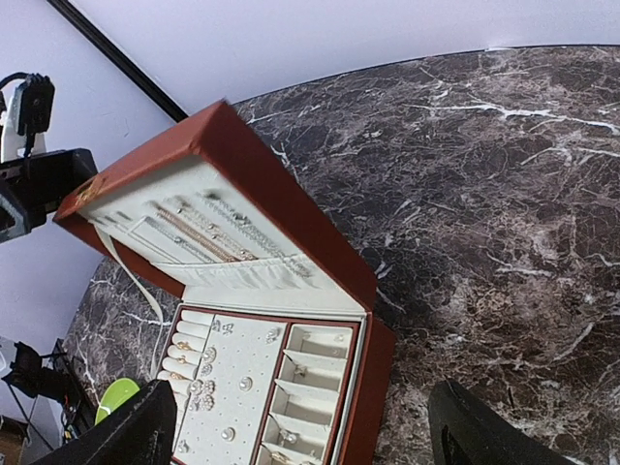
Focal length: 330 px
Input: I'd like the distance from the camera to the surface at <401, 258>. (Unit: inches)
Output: 12 inches
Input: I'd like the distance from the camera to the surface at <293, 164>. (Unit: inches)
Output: 19 inches
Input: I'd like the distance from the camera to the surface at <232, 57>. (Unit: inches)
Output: 25 inches
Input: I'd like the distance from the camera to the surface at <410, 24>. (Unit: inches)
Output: 17 inches
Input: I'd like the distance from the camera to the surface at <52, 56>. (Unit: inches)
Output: 24 inches
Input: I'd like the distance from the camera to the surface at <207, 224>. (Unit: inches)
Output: 8 inches
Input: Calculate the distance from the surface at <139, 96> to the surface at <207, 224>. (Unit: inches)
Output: 33 inches
